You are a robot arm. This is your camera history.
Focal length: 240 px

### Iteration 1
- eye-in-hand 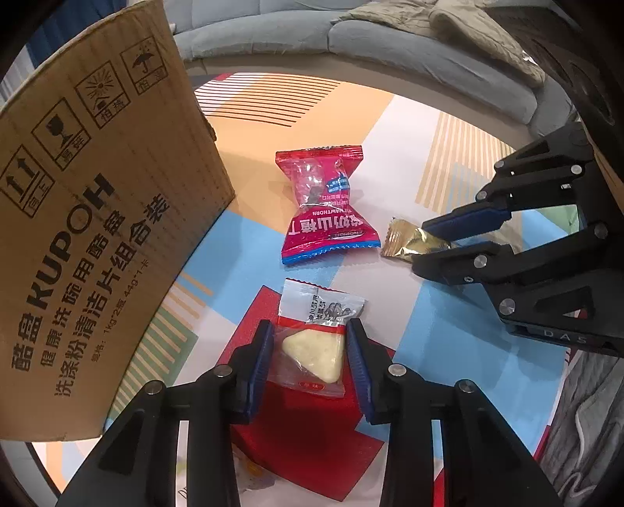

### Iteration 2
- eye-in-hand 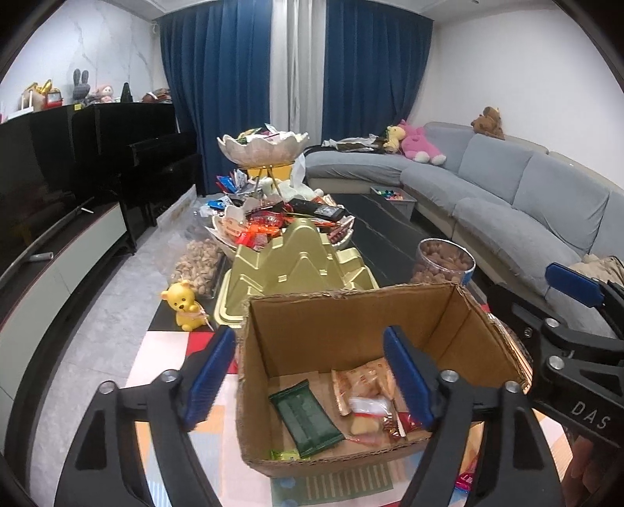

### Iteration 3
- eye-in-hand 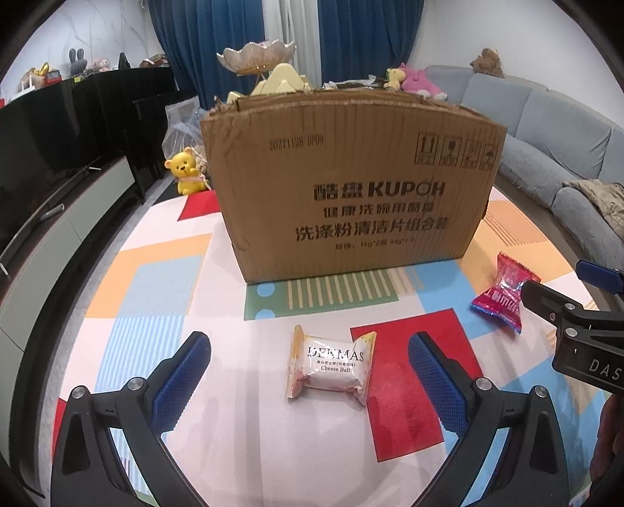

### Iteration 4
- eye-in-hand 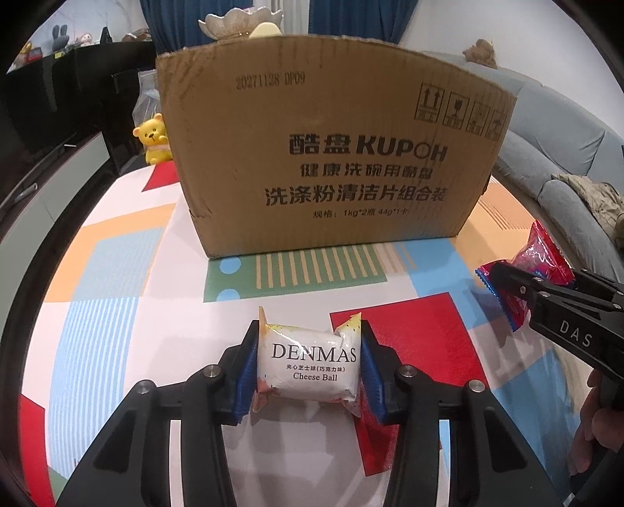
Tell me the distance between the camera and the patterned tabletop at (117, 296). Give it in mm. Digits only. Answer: 154
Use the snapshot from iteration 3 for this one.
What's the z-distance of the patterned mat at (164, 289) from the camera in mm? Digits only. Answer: 225
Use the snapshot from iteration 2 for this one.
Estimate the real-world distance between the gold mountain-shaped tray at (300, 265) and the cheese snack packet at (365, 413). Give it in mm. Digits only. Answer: 188
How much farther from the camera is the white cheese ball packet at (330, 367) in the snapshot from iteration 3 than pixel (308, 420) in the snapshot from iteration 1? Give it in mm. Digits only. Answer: 24
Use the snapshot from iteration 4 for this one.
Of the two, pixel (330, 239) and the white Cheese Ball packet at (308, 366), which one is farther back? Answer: pixel (330, 239)
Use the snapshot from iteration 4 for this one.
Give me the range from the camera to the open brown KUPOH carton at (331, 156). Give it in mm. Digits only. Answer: 126
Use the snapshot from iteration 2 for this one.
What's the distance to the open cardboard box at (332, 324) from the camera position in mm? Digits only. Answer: 242
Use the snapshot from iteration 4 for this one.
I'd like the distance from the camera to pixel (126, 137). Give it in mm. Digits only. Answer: 1264
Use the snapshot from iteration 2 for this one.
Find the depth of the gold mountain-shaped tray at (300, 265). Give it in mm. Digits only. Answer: 251
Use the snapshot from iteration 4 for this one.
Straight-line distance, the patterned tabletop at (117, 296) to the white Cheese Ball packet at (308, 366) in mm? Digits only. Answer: 177
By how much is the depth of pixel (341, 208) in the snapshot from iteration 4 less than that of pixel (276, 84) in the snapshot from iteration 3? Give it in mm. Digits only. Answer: 85
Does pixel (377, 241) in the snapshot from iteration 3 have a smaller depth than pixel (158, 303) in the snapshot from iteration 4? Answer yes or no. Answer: No.
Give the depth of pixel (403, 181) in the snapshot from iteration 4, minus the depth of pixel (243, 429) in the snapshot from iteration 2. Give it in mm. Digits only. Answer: 29
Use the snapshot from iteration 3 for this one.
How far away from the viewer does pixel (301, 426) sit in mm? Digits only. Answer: 130
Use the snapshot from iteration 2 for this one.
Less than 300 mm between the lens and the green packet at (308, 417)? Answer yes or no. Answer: Yes.
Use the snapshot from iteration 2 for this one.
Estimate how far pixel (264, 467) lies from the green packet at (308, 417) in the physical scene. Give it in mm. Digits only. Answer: 144
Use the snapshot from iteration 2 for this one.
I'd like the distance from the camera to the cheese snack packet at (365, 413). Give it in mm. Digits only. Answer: 235
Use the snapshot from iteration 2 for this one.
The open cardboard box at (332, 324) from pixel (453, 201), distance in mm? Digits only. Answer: 1241
